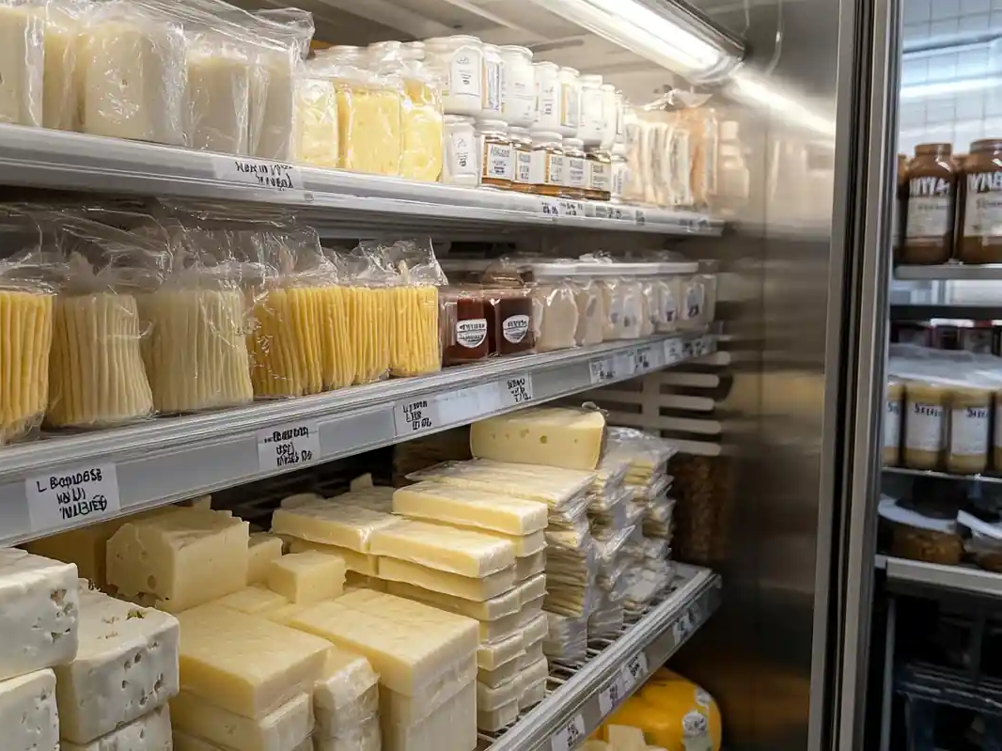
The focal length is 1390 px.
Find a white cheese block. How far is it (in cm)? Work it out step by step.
Pixel: (117, 666)
Edges: (75, 743), (148, 608)
Size in the image = √((148 - 75)² + (743 - 608)²) = 153 px
Actual size ≈ 11.3 cm
Distance from the camera = focal length × actual size / size in the image = 1390 × 11.3 / 153 = 102.7 cm
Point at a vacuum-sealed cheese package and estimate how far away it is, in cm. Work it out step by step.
Pixel: (99, 322)
Edges: (96, 427), (101, 224)
Size in the image = √((101 - 96)² + (427 - 224)²) = 203 px
Actual size ≈ 14.8 cm
Distance from the camera = focal length × actual size / size in the image = 1390 × 14.8 / 203 = 101.3 cm
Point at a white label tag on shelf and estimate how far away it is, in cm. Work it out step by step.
Pixel: (72, 496)
Edges: (27, 507), (117, 486)
Size in the image = √((117 - 27)² + (507 - 486)²) = 92 px
Actual size ≈ 6.2 cm
Distance from the camera = focal length × actual size / size in the image = 1390 × 6.2 / 92 = 93.7 cm
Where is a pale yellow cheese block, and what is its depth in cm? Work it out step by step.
Pixel: (245, 660)
Edges: (180, 647), (319, 675)
Size in the image = √((319 - 180)² + (675 - 647)²) = 142 px
Actual size ≈ 11.4 cm
Distance from the camera = focal length × actual size / size in the image = 1390 × 11.4 / 142 = 111.6 cm
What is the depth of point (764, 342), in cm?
196.6
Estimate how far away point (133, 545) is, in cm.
122.6
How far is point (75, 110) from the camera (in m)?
0.99
